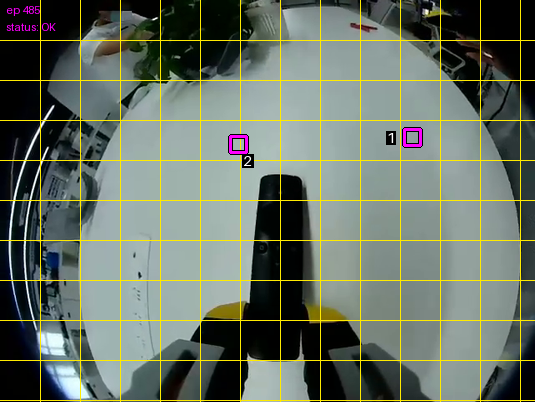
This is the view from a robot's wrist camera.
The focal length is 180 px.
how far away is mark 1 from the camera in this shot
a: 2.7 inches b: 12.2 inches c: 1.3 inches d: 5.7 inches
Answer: d
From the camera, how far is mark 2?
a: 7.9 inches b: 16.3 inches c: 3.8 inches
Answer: a
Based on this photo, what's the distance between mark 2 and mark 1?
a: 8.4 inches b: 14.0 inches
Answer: a
